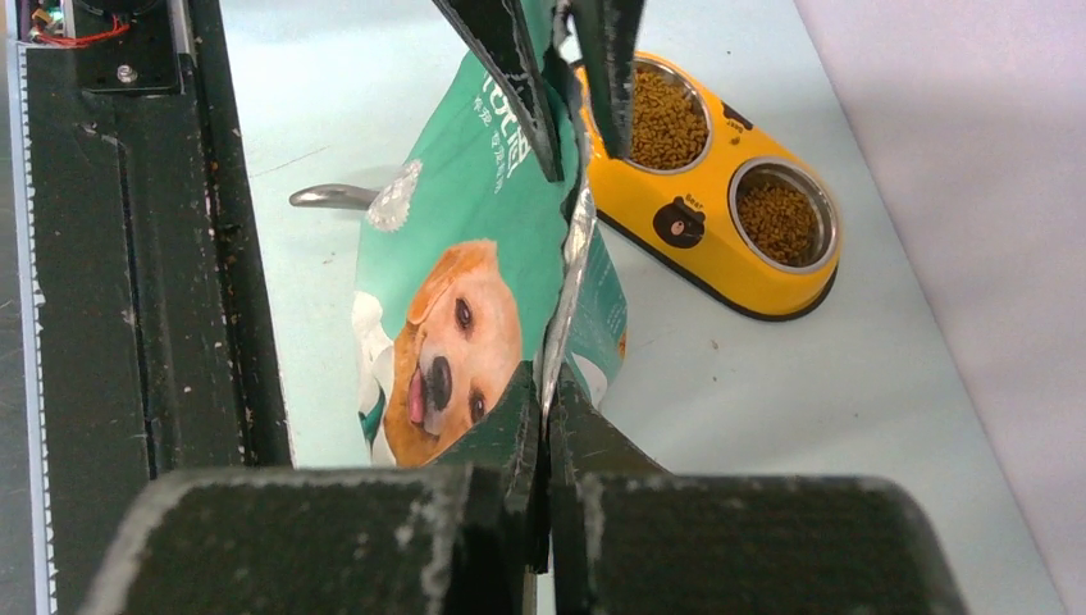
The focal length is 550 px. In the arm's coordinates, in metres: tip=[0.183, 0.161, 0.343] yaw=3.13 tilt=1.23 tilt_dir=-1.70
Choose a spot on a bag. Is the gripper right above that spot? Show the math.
Bag: at (441, 219)
Going straight down, the gripper lands at: (423, 455)
Offset right in the image ≈ -0.023 m, ignoring height (the point only appears right of the landing spot because of the viewpoint)
Offset up in the image ≈ 0.085 m
Image right, in the arm's axes = (cos(yaw), sin(yaw)) = (cos(3.13), sin(3.13)) = (-1.000, 0.012)
Image up, in the arm's axes = (-sin(yaw), cos(yaw)) = (-0.012, -1.000)
Move = offset right * image right + offset up * image up = -0.023 * (-1.000, 0.012) + 0.085 * (-0.012, -1.000) = (0.022, -0.085) m
Goal = tip + move = (0.183, 0.161) + (0.022, -0.085) = (0.205, 0.076) m
Length of the move = sqrt(0.022^2 + (-0.085)^2) = 0.088 m
Lined up (within 0.02 m)? 0.088 >= 0.02, so no
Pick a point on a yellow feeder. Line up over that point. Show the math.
Yellow feeder: at (639, 228)
Going straight down, the gripper lands at: (423, 455)
Offset right in the image ≈ 0.195 m
Offset up in the image ≈ 0.222 m
Image right, in the arm's axes = (cos(yaw), sin(yaw)) = (cos(3.13), sin(3.13)) = (-1.000, 0.012)
Image up, in the arm's axes = (-sin(yaw), cos(yaw)) = (-0.012, -1.000)
Move = offset right * image right + offset up * image up = 0.195 * (-1.000, 0.012) + 0.222 * (-0.012, -1.000) = (-0.198, -0.220) m
Goal = tip + move = (0.183, 0.161) + (-0.198, -0.220) = (-0.015, -0.059) m
Length of the move = sqrt((-0.198)^2 + (-0.220)^2) = 0.296 m
Already lined up (within 0.02 m)? 0.296 >= 0.02, so no
